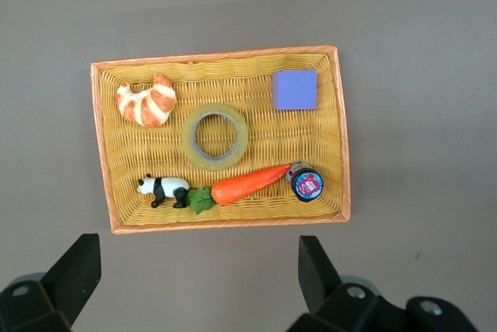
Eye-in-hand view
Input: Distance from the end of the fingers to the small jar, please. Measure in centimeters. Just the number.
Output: 37.7
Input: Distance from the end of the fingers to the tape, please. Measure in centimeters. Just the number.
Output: 39.7
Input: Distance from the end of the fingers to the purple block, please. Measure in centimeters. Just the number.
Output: 40.7
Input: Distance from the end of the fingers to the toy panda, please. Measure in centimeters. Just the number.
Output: 43.1
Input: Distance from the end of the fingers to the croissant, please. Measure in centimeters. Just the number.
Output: 41.6
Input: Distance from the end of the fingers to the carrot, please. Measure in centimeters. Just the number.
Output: 41.7
